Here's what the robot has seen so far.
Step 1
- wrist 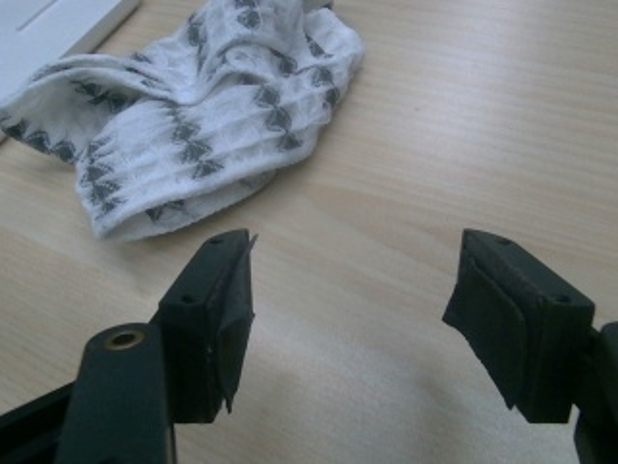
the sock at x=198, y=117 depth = 15.8 centimetres
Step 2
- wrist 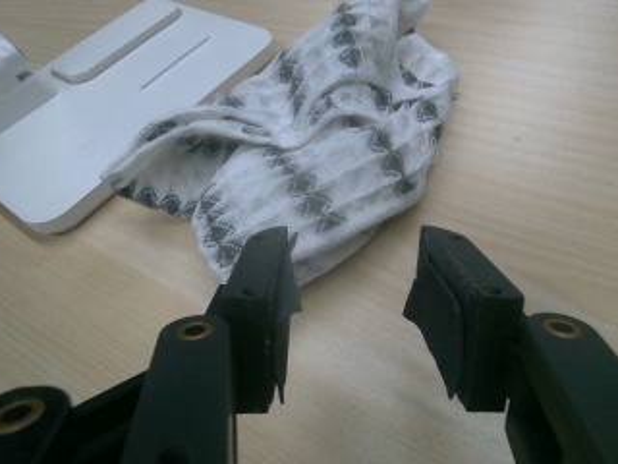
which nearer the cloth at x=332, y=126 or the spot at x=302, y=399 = the spot at x=302, y=399
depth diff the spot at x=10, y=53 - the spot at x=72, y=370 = 6.9 centimetres
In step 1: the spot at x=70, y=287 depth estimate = 15.1 centimetres
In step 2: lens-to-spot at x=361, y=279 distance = 15.7 centimetres
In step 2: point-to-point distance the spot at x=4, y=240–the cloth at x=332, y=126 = 16.7 centimetres
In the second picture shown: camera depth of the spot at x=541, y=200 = 16.4 centimetres
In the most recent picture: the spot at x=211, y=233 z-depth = 15.1 centimetres
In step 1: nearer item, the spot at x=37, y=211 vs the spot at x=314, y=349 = the spot at x=314, y=349
